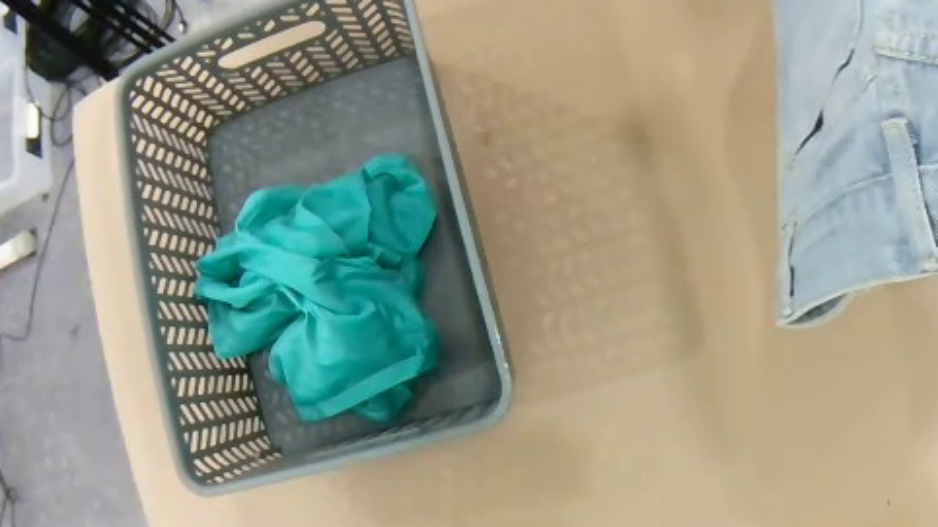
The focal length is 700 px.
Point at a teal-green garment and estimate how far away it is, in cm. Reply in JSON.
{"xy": [316, 273], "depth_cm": 40.0}
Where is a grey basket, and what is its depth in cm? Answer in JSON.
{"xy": [316, 84], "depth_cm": 52.1}
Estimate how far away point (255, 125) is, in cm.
52.5
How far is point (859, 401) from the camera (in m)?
0.500
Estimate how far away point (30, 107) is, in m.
1.355
